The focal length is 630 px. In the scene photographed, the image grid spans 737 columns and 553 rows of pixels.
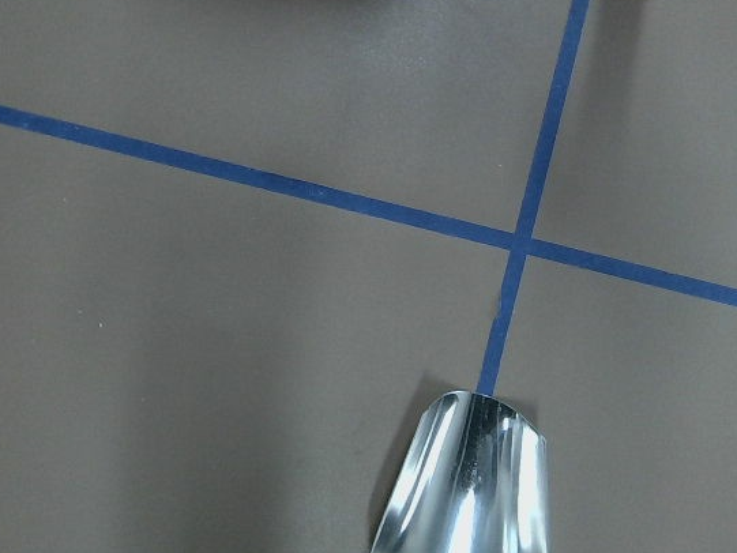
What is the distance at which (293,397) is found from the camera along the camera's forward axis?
35.7 centimetres

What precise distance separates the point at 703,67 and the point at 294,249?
0.860 feet

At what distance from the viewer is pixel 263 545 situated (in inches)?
13.99

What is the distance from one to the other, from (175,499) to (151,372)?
7.2 cm

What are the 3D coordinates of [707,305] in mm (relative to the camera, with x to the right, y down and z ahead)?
(198, 17, 366)

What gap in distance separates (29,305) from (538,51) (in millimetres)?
323

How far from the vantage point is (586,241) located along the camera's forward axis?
36.4 centimetres

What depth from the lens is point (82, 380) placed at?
0.353 m

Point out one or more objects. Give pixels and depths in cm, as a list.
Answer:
- metal scoop [466, 510]: 33.7 cm

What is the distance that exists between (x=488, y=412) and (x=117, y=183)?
9.58 inches

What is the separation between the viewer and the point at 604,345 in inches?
14.30

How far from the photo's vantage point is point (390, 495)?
358mm

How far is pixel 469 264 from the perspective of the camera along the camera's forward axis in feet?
1.184

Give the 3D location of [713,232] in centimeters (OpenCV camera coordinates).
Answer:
(20.1, -2.6, 36.6)

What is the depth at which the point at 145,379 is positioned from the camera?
35.4 cm
